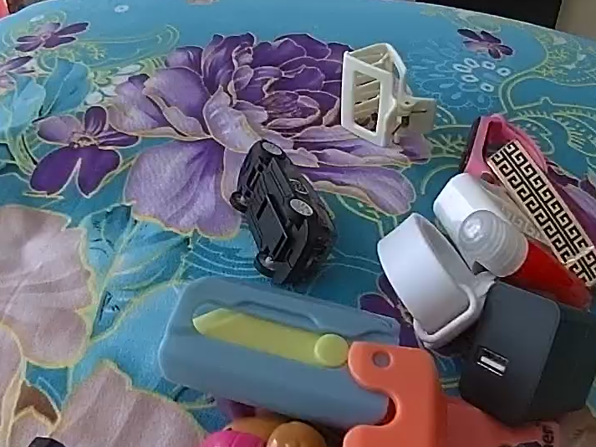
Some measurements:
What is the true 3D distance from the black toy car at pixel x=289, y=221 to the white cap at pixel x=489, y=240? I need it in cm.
7.7 cm.
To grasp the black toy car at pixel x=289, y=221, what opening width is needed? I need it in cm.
3.3 cm.
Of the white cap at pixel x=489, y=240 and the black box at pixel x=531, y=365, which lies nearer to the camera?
The black box.
